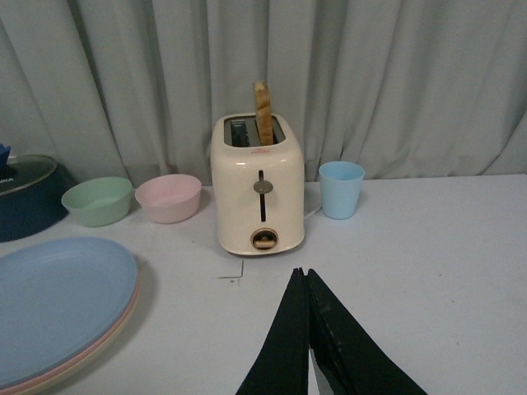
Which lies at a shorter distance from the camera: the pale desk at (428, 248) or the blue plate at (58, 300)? blue plate
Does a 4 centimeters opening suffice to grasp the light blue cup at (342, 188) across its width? no
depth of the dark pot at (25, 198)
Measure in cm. 53.3
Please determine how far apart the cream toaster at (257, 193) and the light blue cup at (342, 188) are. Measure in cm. 17.6
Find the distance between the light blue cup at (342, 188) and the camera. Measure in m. 0.540
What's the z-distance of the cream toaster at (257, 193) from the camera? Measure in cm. 42.9
